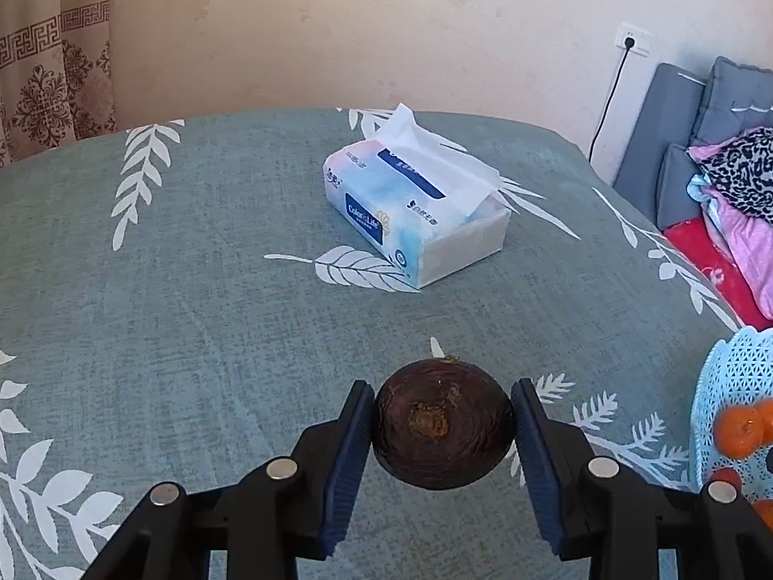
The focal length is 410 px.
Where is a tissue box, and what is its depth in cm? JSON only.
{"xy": [422, 229], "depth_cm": 25.6}
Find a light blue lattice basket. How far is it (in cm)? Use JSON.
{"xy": [750, 367], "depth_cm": 24.8}
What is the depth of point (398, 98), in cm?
101.8
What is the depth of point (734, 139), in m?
1.212
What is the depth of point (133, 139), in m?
0.304
